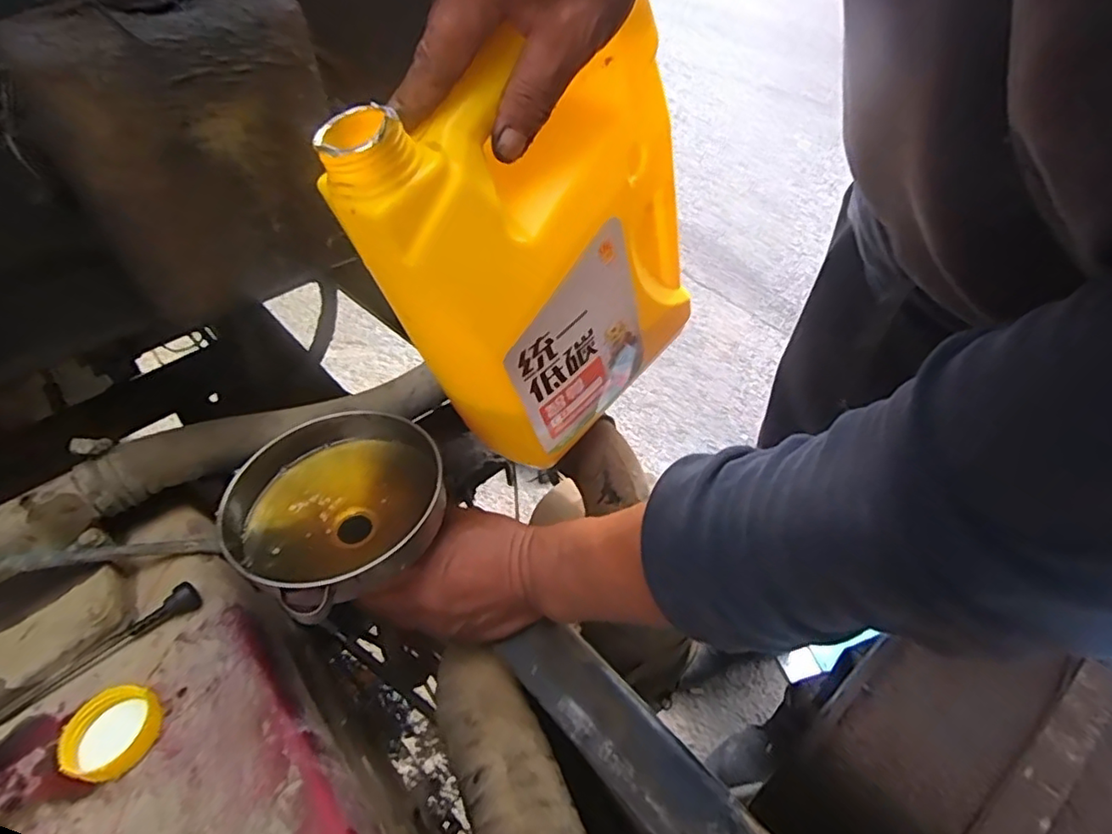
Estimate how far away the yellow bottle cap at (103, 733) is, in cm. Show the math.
Endpoints: (150, 688), (71, 778)
True size ≈ 6.7 cm
Size in the image = √((150 − 71)² + (778 − 688)²) = 120 px
Focal length ≈ 600 px
Distance from the camera = focal length × true size / size in the image = 600 × 6.7 / 120 = 33.5 cm
